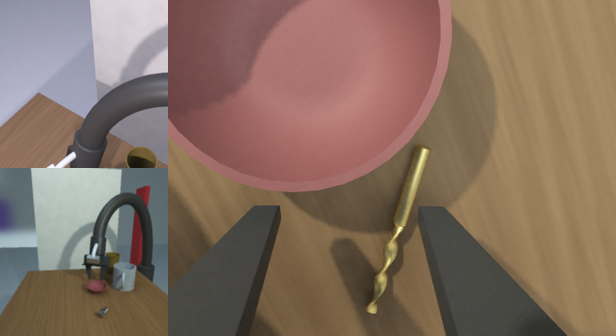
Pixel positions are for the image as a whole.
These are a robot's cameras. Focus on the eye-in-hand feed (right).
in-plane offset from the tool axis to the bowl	2.1 cm left, 4.2 cm up
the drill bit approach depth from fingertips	1.3 cm
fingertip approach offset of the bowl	3.3 cm
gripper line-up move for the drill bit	1.8 cm right, 1.6 cm down
